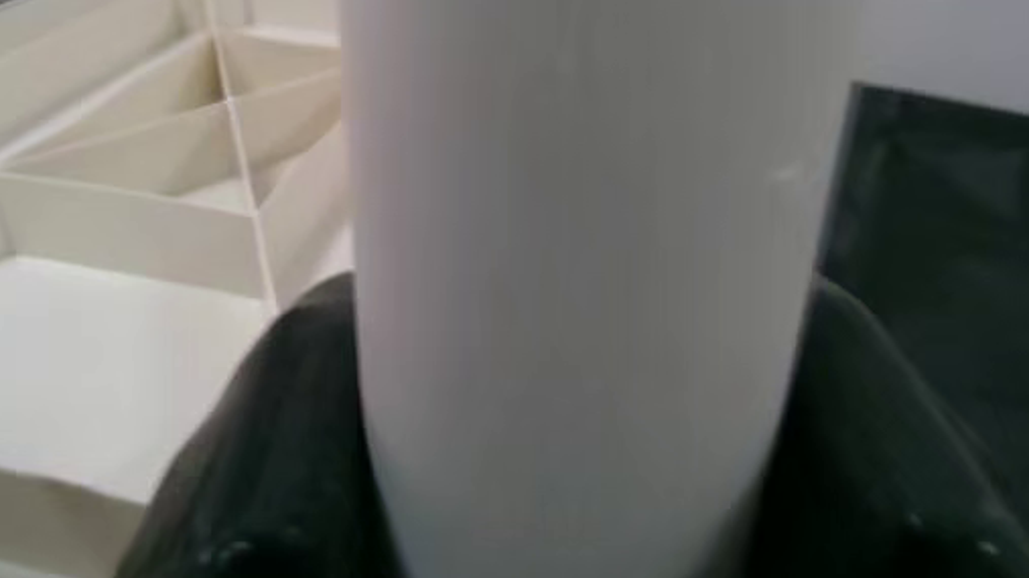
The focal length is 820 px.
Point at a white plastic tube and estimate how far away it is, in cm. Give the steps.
Position in the image: (648, 191)
Edge pixels: (358, 217), (818, 217)
Size in the image = 818 - 358 = 460 px
Actual size ≈ 3.2 cm
Distance from the camera = focal length × actual size / size in the image = 820 × 3.2 / 460 = 5.7 cm
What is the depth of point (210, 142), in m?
0.33
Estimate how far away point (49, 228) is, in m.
0.27
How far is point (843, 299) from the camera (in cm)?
7.0
